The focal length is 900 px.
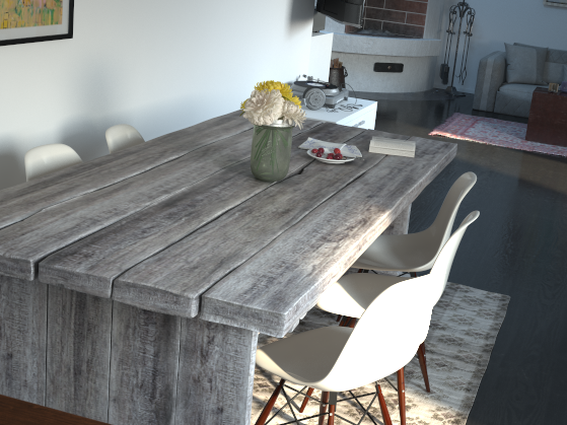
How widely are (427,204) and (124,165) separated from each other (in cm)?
320

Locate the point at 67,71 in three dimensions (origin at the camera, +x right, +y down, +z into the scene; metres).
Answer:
(-0.95, -0.62, 4.05)

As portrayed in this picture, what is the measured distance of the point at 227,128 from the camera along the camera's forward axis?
13.6ft

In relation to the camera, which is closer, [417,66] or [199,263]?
[199,263]

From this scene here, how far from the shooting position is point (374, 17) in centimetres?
1105

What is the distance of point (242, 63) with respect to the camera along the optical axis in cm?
588

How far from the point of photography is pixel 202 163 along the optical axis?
348cm

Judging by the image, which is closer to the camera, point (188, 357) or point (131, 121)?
point (188, 357)

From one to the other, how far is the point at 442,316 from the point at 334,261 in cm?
183

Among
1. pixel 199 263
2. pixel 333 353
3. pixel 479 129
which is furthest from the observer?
pixel 479 129

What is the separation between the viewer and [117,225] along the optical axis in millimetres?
2688

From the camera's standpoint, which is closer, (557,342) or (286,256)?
(286,256)

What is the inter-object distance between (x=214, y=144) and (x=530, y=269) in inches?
85.6

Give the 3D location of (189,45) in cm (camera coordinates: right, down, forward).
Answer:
(-53, -94, 511)

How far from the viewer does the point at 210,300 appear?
88.4 inches

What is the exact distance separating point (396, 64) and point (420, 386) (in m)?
7.63

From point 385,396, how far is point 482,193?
134 inches

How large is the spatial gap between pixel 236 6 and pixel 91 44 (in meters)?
1.63

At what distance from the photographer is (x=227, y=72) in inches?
223

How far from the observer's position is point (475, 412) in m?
3.39

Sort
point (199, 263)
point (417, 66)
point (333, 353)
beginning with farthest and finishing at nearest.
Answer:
point (417, 66), point (333, 353), point (199, 263)

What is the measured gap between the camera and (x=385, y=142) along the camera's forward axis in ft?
13.1

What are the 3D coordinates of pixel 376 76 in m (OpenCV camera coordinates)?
(1.12, -1.63, 10.68)
